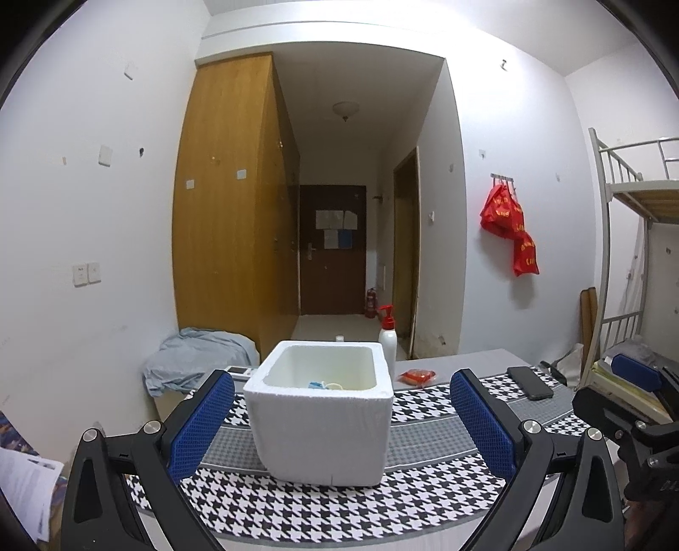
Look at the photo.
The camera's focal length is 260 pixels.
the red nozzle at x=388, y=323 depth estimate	55.8 centimeters
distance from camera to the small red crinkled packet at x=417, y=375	59.5 centimeters
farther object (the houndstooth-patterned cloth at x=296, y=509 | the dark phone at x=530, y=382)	The dark phone
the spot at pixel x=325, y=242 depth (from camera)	402.8 centimeters
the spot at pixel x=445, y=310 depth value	176.6 centimeters
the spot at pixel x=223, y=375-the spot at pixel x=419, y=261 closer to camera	The spot at pixel x=223, y=375
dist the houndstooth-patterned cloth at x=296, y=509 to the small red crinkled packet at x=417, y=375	42.8 centimeters
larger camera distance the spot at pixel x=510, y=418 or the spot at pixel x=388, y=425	The spot at pixel x=388, y=425
